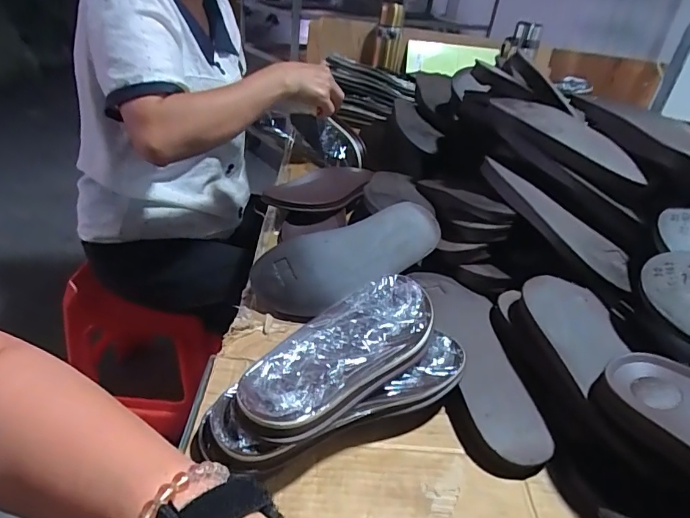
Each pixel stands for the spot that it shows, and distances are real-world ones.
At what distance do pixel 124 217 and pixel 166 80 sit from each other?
11.21 inches

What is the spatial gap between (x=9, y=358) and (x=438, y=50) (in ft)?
3.90

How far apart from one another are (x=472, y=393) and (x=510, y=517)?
0.303 ft

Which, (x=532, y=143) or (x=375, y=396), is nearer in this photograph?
(x=375, y=396)

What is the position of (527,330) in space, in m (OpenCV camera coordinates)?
(0.163, 0.064, 0.407)

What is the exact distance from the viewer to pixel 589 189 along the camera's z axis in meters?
0.45

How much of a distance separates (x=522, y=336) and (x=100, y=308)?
87.8 centimetres

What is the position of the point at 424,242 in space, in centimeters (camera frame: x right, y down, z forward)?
(8.7, -1.8, 50.0)

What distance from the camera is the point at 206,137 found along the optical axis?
61.4 cm

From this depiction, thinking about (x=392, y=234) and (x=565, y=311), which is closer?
(x=565, y=311)

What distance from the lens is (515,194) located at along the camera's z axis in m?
0.47

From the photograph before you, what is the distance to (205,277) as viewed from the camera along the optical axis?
33.44 inches

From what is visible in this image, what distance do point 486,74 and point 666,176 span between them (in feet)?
0.81

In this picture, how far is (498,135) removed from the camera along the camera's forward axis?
1.763 feet

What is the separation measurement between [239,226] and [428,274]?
58.8 cm

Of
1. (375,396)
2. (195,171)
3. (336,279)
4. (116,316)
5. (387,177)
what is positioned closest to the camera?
(375,396)

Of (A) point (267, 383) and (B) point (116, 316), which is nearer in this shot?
(A) point (267, 383)

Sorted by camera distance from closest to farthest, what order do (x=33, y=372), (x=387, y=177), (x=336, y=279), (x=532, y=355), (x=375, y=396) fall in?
(x=33, y=372) → (x=375, y=396) → (x=532, y=355) → (x=336, y=279) → (x=387, y=177)

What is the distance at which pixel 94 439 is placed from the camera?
24.3 cm

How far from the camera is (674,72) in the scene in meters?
2.28

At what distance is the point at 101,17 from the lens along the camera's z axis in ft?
2.08

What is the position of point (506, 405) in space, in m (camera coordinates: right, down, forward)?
(0.133, 0.120, 0.375)

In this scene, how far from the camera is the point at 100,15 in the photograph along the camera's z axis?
2.073 feet
